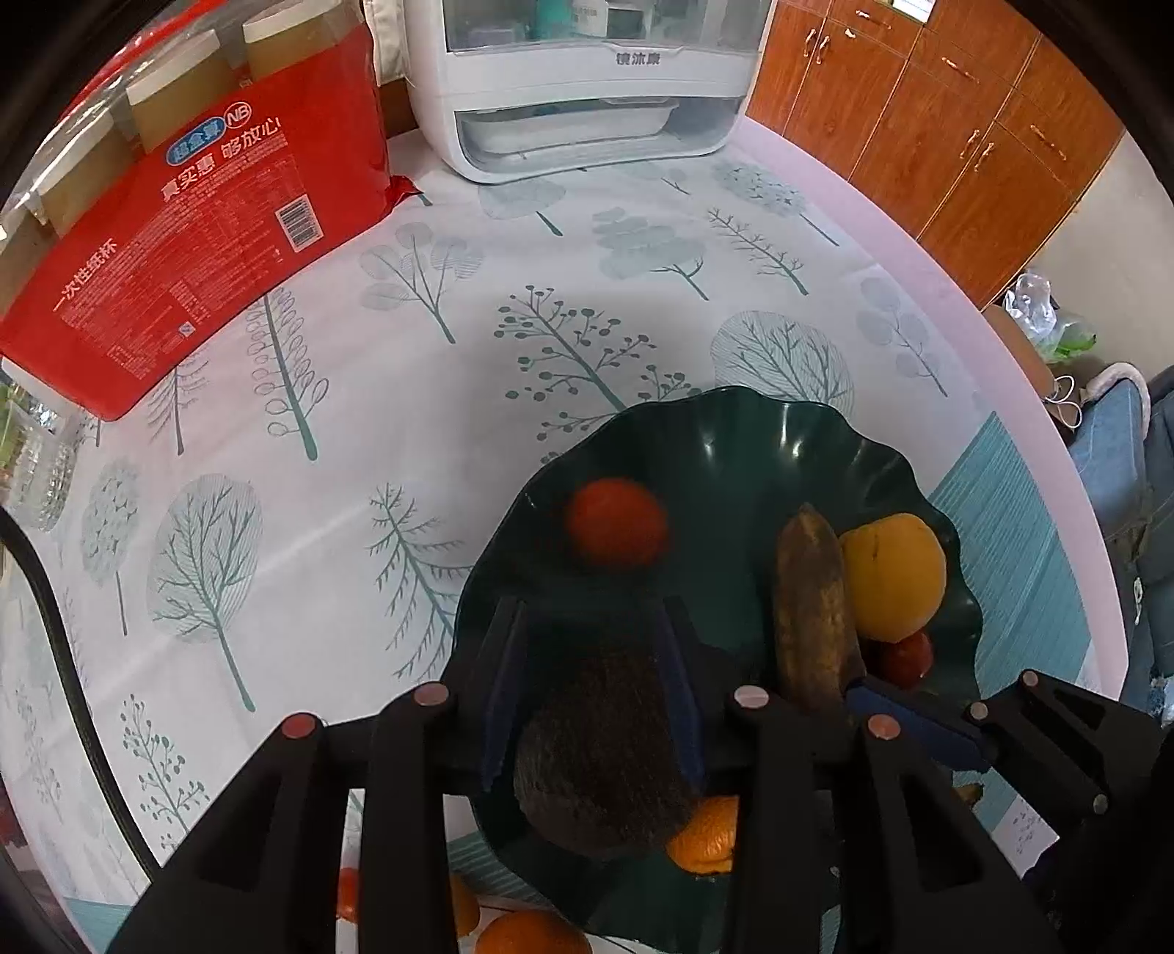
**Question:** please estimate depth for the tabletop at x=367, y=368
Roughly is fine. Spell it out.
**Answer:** Twenty-one centimetres.

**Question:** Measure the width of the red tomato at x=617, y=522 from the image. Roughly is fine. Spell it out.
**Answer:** Four centimetres.

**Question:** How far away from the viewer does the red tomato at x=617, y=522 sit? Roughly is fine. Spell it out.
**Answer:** Sixteen centimetres.

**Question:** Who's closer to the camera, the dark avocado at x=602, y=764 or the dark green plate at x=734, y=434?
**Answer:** The dark avocado.

